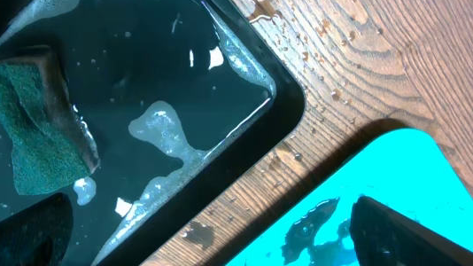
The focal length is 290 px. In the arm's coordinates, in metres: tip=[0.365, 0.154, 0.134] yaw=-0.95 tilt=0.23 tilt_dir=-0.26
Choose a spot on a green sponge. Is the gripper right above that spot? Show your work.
Green sponge: at (17, 87)
Going straight down, the gripper lands at: (179, 98)
Offset right in the picture ≈ -0.100 m
Offset up in the picture ≈ 0.019 m
Picture right, in the arm's axes = (cos(yaw), sin(yaw)) = (cos(-0.95), sin(-0.95)) = (0.582, -0.813)
Picture up, in the arm's axes = (-sin(yaw), cos(yaw)) = (0.813, 0.582)
Move = offset right × picture right + offset up × picture up = -0.100 × (0.582, -0.813) + 0.019 × (0.813, 0.582) = (-0.043, 0.092) m
Goal = tip + move = (0.365, 0.154) + (-0.043, 0.092) = (0.322, 0.246) m
Distance to move = √((-0.043)² + 0.092²) = 0.102 m
Lined up (within 0.02 m)? 0.102 ≥ 0.02, so no
